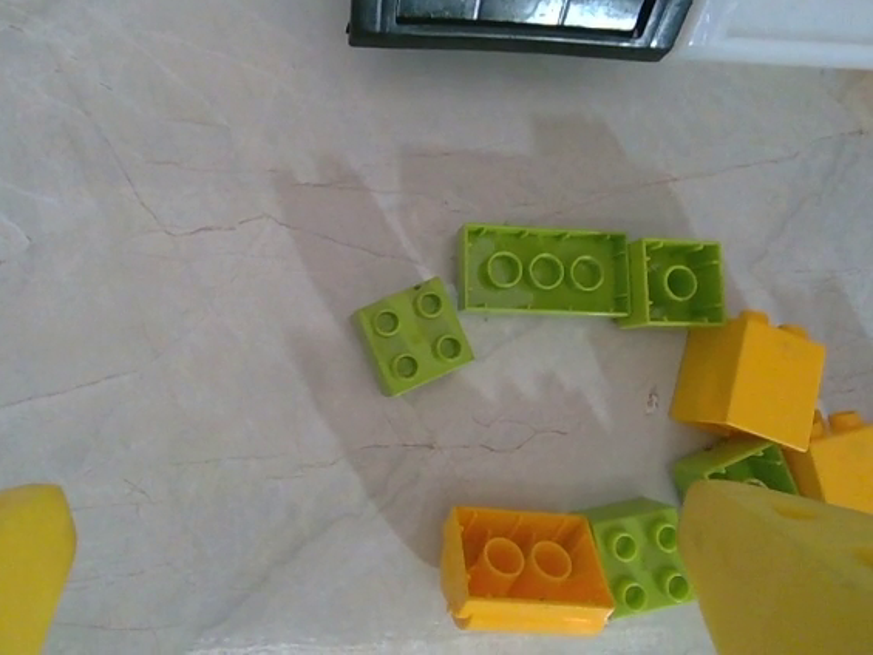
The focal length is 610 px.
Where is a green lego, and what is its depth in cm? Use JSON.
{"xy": [411, 329], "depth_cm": 20.5}
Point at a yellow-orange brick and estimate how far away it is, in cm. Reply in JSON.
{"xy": [751, 373], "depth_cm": 20.6}
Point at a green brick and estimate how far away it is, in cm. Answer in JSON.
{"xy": [634, 532], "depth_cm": 20.5}
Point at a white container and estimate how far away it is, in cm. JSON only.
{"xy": [751, 17], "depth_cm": 21.7}
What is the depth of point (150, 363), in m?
0.210
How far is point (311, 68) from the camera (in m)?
0.235
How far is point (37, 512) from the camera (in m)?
0.084
